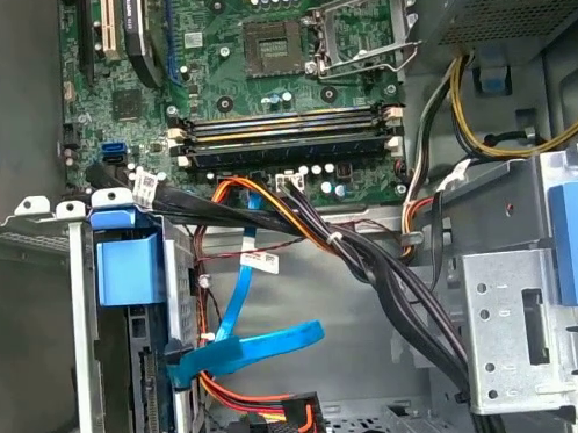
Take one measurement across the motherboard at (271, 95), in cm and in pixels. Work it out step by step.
Actual span ~ 24.4 cm
Edge pixels: (64, 95), (402, 95)
Span in pixels = 402 - 64 = 338 px
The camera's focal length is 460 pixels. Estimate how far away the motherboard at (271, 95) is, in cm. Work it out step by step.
Depth = focal length * actual span / span in pixels = 460 * 24.4 / 338 = 33.2 cm
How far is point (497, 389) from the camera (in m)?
0.172
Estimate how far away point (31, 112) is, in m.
0.276
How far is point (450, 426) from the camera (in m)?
0.285
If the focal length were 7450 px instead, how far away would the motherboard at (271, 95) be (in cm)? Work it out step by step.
Depth = focal length * actual span / span in pixels = 7450 * 24.4 / 338 = 537.8 cm
